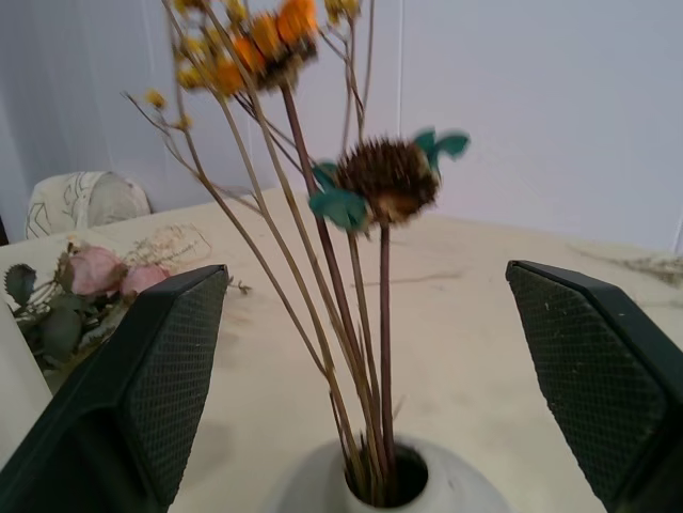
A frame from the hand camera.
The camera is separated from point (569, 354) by 7.8 centimetres.
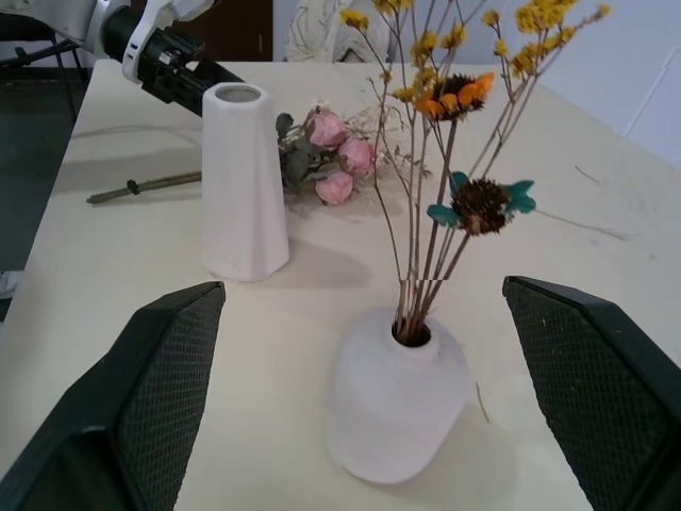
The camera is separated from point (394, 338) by 19.8 centimetres.
